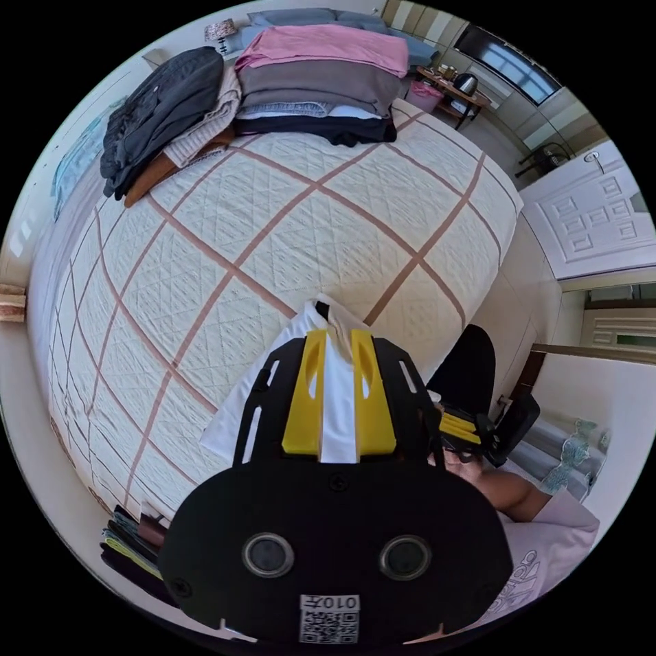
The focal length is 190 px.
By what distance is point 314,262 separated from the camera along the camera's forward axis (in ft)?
0.789

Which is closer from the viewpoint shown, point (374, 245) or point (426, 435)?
point (426, 435)

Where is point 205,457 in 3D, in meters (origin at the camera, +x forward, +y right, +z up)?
(0.226, -0.197, -0.202)

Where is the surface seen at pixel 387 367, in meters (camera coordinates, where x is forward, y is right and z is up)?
(0.092, 0.030, -0.019)

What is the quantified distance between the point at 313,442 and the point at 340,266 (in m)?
0.218

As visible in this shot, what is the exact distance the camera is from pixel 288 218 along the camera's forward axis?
0.241 metres

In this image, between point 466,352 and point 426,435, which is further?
point 466,352

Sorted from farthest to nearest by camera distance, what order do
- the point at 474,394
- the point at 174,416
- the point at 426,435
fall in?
the point at 474,394, the point at 174,416, the point at 426,435

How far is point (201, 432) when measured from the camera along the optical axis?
22.7 centimetres

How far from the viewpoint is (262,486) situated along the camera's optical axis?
1.68 inches

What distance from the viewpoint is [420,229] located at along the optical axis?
0.246 meters

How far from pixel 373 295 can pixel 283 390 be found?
19.3cm

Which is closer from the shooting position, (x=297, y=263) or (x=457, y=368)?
(x=297, y=263)

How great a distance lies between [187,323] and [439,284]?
0.367 meters

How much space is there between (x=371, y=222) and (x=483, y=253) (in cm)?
21.0

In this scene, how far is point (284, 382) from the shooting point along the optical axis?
0.085 m

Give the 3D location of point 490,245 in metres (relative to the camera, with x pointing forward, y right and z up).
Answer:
(0.254, 0.293, 0.153)

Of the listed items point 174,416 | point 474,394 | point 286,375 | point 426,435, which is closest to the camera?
point 426,435

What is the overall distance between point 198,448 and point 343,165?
0.506 metres

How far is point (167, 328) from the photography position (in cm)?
22.9

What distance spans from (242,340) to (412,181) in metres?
0.359

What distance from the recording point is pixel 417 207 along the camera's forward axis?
0.808 feet

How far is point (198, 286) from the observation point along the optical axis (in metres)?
0.233
